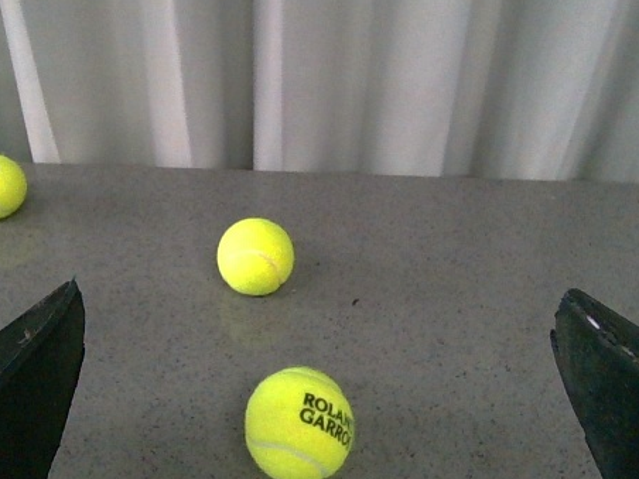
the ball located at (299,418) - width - 7 centimeters
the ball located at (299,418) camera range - 33 centimeters
